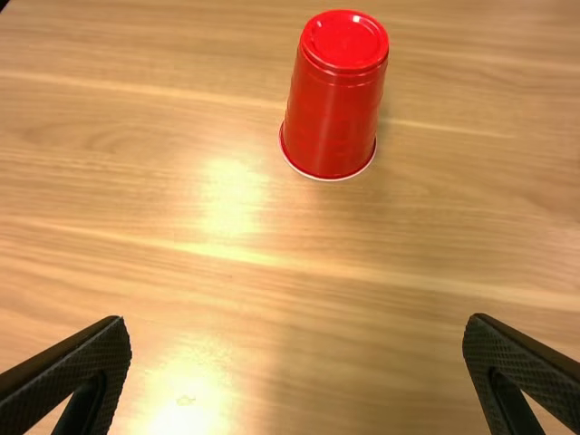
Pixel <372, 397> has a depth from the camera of 25.0 centimetres.
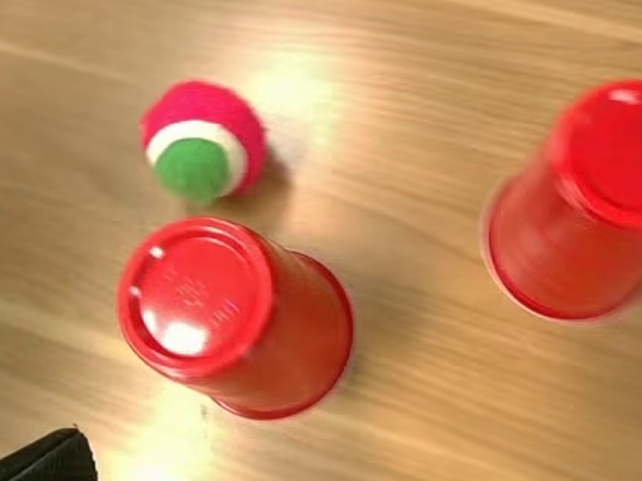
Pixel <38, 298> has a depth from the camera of 36.5 centimetres.
